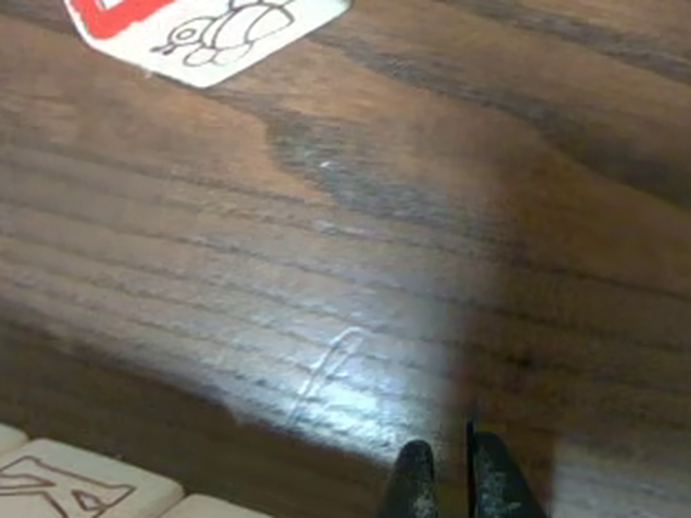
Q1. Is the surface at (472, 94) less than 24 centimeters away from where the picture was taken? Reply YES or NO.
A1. YES.

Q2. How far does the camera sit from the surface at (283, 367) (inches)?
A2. 4.8 inches.

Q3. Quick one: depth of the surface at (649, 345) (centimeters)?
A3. 10.6 centimeters.

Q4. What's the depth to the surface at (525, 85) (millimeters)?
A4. 108 millimeters.

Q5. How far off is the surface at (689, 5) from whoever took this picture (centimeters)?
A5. 10.1 centimeters.

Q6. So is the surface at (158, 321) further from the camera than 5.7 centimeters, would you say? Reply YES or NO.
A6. YES.

